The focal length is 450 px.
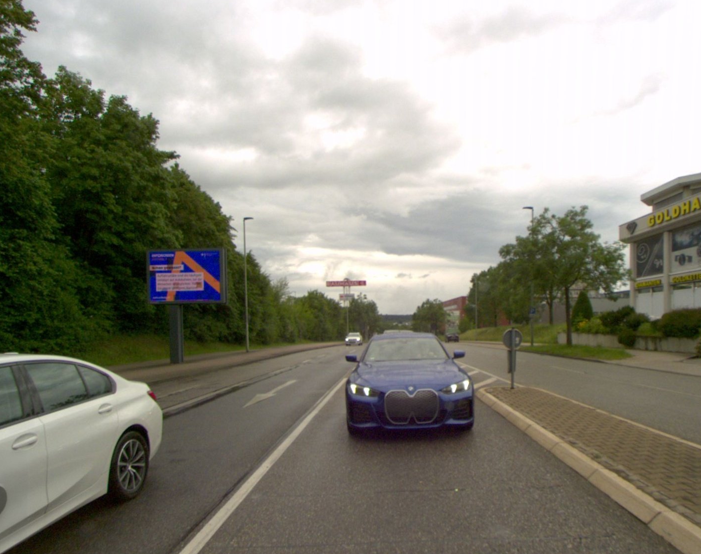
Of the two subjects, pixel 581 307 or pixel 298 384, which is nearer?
pixel 298 384

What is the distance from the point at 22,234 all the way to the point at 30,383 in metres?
17.2

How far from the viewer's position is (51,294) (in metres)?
21.2

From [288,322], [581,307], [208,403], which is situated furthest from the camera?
[288,322]

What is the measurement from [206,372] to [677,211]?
3480cm

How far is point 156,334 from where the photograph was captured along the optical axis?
33078 mm

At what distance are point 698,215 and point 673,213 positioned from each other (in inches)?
106

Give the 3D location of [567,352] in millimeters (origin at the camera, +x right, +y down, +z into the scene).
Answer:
(12095, 4238, 24031)

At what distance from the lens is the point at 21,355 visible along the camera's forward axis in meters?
19.9

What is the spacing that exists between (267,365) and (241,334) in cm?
2202

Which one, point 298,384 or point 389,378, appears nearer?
point 389,378

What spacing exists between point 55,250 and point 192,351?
12994mm

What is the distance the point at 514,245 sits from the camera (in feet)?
96.4

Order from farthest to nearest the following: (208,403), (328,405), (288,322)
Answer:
(288,322)
(208,403)
(328,405)

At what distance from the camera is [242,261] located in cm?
4331

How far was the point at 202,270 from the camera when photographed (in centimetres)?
2344

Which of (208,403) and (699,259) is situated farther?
(699,259)

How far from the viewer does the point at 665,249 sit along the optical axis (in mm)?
35213

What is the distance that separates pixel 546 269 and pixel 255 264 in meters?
31.0

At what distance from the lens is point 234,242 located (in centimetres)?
4154

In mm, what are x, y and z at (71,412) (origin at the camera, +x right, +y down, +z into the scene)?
(-2394, 1183, 3978)

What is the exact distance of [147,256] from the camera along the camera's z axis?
2698cm

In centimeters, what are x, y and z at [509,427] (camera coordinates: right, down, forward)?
(250, 235, 670)
